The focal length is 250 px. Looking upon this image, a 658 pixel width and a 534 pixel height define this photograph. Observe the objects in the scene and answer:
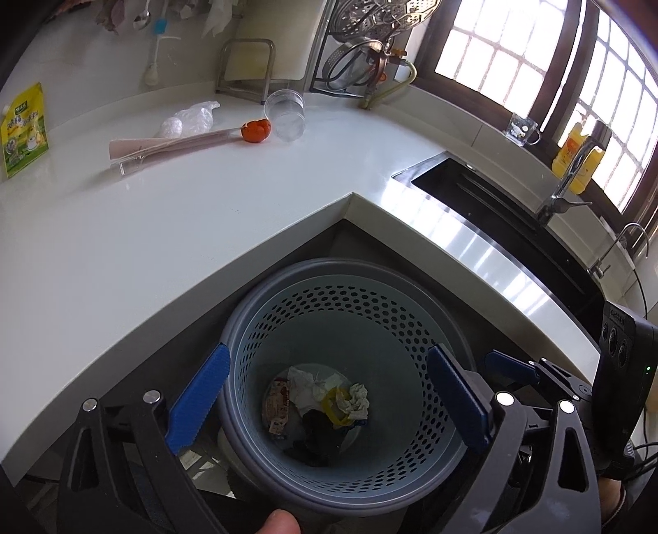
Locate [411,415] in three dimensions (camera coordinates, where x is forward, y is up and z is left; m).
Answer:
(0.307, -0.203, -0.117)

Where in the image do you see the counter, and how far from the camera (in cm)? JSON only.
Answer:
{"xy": [144, 229], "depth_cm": 15.8}

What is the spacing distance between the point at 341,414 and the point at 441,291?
263mm

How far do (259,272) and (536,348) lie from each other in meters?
0.318

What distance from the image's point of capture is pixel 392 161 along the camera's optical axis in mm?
380

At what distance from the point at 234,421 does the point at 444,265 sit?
0.245 m

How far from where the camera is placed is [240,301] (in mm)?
221

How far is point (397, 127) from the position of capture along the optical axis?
0.613 meters

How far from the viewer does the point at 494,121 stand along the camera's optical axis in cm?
59.7

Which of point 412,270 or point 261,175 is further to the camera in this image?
point 412,270

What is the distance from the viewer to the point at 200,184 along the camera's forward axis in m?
0.212

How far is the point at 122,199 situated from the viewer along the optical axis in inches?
6.80

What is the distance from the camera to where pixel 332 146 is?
35.6 cm

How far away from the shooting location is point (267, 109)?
0.329 meters

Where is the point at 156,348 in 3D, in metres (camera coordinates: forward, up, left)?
(0.138, -0.050, 0.119)

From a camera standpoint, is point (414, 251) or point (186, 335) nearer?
point (186, 335)

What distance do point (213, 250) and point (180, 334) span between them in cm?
6.8

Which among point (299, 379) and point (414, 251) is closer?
point (414, 251)
